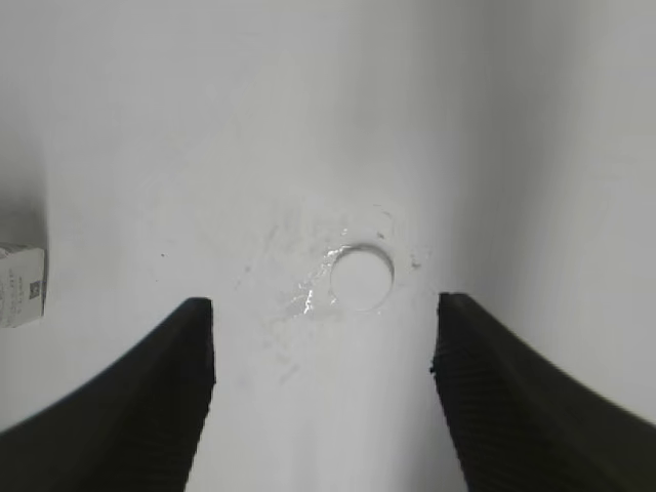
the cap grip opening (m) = 0.041
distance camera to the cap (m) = 0.318
